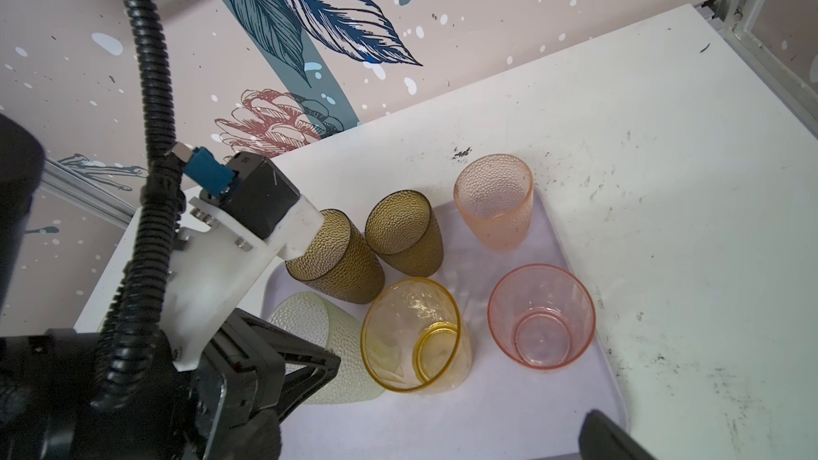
- TCP approach offset of the amber tumbler at column 339, row 268: 19.0 cm
- the tray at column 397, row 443 approach-axis distance ahead of gripper: 11.9 cm
- the amber tumbler at column 339, row 268 lateral displacement from the gripper axis: left: 8.2 cm
- offset from gripper axis to the tray: left: 2.9 cm, down: 19.3 cm
